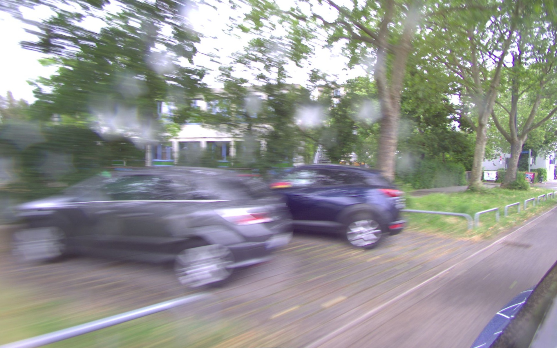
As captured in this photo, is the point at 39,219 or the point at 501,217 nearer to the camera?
the point at 39,219

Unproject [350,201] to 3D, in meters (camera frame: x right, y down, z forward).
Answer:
(1.41, 0.55, 5.37)

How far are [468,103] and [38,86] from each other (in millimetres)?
32482

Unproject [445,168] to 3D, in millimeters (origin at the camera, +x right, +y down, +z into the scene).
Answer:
(13499, -180, 22741)

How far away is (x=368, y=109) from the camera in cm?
1348

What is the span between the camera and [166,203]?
3583 millimetres

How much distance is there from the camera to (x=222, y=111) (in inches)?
434

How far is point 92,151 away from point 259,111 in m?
5.76

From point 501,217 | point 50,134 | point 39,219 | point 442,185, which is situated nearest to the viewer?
point 39,219

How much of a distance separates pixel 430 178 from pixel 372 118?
1041cm

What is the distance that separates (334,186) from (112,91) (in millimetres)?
4987

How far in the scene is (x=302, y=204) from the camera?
5.65 metres

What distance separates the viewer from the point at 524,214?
32.9 ft

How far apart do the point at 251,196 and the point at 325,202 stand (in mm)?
2299

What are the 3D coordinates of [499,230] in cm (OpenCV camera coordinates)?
(562, 144, 718)

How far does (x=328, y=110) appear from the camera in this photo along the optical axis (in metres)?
16.1

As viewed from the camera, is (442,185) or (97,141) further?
(442,185)

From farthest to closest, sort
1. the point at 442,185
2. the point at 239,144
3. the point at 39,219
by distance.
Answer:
the point at 442,185, the point at 239,144, the point at 39,219

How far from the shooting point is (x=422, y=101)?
20.0 m

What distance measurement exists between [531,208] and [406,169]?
7.28m

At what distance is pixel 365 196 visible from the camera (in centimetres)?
534

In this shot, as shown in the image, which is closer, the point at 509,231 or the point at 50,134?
the point at 50,134

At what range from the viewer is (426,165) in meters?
20.5
